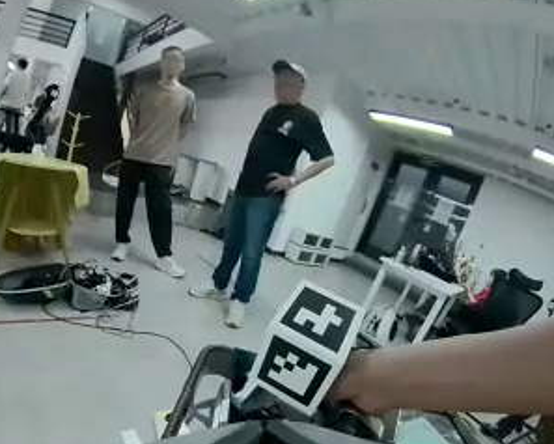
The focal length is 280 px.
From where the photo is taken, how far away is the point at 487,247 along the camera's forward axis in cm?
430.7

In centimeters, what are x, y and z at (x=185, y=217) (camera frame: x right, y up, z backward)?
(-137.3, 9.7, -415.5)

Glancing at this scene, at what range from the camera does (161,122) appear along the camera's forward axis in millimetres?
1992

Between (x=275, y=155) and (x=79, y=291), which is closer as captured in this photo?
(x=79, y=291)

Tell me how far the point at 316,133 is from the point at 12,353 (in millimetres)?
1913

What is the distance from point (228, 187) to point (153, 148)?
2860mm

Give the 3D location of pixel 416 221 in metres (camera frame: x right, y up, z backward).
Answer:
(2.683, 0.087, -5.202)

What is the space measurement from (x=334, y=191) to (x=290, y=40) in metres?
2.33

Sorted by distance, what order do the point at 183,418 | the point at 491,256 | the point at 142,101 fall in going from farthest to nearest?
the point at 491,256 → the point at 142,101 → the point at 183,418

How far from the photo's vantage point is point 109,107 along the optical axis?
6305 mm

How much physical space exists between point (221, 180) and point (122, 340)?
404.0 cm

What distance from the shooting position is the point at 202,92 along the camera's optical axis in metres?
5.60

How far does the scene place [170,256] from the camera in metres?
2.25

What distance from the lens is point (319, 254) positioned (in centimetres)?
443.6

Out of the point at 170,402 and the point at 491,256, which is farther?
the point at 491,256

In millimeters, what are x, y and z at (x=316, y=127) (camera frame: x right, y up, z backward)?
(232, 563, -1682)

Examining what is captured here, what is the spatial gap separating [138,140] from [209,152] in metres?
3.36

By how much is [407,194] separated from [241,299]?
15.142 feet

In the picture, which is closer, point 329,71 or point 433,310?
point 433,310

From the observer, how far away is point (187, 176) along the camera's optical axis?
17.371 feet

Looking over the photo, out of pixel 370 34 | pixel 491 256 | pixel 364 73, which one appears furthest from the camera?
pixel 491 256

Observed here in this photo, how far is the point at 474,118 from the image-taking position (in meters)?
3.29

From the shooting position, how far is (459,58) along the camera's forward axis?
8.144 feet
